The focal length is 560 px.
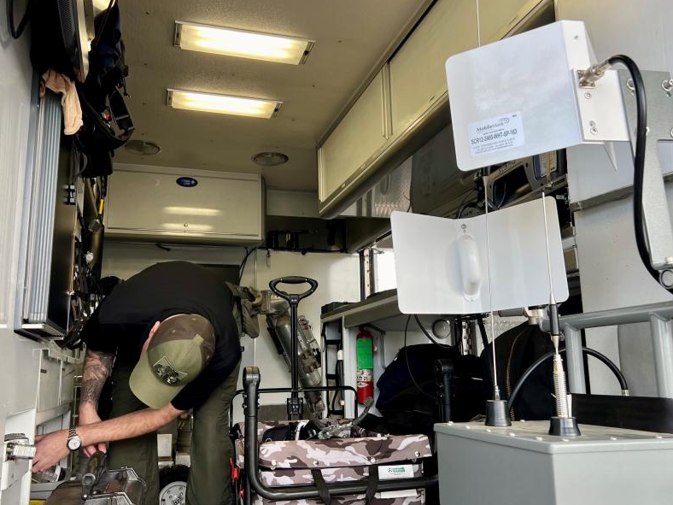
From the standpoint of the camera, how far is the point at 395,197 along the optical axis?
11.9 feet

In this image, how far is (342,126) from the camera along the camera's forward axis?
11.8ft

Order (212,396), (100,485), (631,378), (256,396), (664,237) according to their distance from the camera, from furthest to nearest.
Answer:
1. (212,396)
2. (256,396)
3. (100,485)
4. (631,378)
5. (664,237)

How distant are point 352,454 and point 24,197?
1.13m

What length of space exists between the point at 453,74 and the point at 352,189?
2.44 metres

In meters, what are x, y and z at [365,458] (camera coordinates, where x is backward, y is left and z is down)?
(-1.69, -0.09, 0.62)

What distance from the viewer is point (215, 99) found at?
344 centimetres

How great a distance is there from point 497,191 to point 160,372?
4.61ft

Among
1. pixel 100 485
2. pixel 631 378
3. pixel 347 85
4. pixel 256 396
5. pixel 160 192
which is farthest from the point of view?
pixel 160 192

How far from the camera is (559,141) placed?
3.02 feet

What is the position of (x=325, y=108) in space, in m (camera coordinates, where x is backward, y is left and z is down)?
(-3.57, 0.07, -0.91)

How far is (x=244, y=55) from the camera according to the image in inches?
116

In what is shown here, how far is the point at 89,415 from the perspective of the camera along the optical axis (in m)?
2.17

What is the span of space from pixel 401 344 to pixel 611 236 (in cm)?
220

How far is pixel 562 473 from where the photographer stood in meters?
0.68

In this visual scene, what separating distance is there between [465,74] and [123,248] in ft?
13.5

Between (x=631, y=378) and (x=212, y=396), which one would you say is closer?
(x=631, y=378)

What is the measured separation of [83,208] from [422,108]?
5.08 ft

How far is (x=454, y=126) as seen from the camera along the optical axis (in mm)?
1031

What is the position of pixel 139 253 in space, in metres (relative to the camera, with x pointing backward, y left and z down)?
(-4.63, 1.62, 0.01)

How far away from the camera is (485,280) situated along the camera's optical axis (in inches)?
48.4

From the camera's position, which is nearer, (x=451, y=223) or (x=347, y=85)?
(x=451, y=223)

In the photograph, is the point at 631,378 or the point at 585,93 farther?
the point at 631,378
